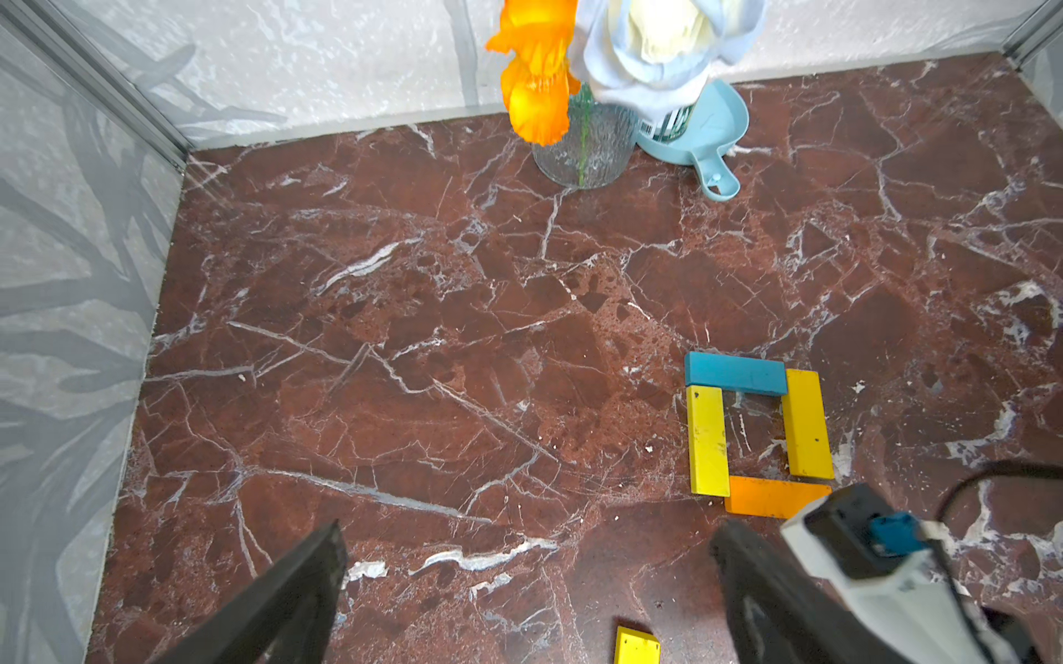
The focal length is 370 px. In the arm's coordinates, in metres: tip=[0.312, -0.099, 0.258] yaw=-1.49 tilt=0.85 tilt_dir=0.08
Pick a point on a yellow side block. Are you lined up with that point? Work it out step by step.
Yellow side block: at (636, 644)
Spot straight below the gripper: (527, 504)
Error right in the image: about 0.083 m
Error up in the image: about -0.091 m
Image right, in the arm's axes = (cos(yaw), sin(yaw)) = (cos(-1.49), sin(-1.49)) = (0.081, -0.997)
Image up, in the arm's axes = (-sin(yaw), cos(yaw)) = (0.997, 0.081)
Move = error right * image right + error up * image up = 0.083 * (0.081, -0.997) + (-0.091) * (0.997, 0.081) = (-0.084, -0.090) m
Target = tip + move = (0.312, -0.099) + (-0.084, -0.090) = (0.228, -0.189) m
Length of the move = sqrt((-0.084)^2 + (-0.090)^2) = 0.123 m
Lined up (within 0.02 m)? 0.123 >= 0.02, so no
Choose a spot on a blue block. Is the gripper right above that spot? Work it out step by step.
Blue block: at (739, 374)
Spot straight below the gripper: (527, 504)
Error right in the image: about 0.202 m
Error up in the image: about 0.106 m
Image right, in the arm's axes = (cos(yaw), sin(yaw)) = (cos(-1.49), sin(-1.49)) = (0.081, -0.997)
Image up, in the arm's axes = (-sin(yaw), cos(yaw)) = (0.997, 0.081)
Move = error right * image right + error up * image up = 0.202 * (0.081, -0.997) + 0.106 * (0.997, 0.081) = (0.122, -0.193) m
Target = tip + move = (0.312, -0.099) + (0.122, -0.193) = (0.434, -0.292) m
Length of the move = sqrt(0.122^2 + (-0.193)^2) = 0.228 m
Lined up (within 0.02 m)? 0.228 >= 0.02, so no
